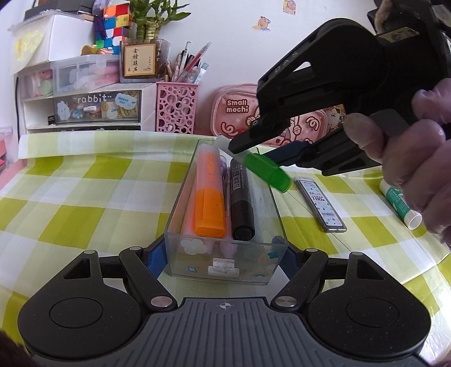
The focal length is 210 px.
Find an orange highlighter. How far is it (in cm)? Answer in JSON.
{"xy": [209, 204], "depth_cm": 16.3}
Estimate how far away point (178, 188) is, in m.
0.234
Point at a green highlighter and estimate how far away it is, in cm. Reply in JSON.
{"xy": [262, 166], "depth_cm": 15.7}
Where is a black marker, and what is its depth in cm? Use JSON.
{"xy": [240, 195], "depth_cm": 18.0}
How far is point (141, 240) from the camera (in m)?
0.161
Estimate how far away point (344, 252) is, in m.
0.179
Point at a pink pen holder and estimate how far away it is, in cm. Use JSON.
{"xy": [176, 98], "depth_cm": 33.4}
